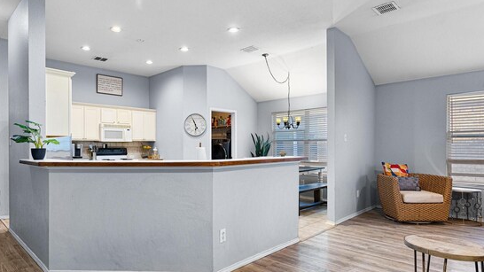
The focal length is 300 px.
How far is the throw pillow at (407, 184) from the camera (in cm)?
482.0
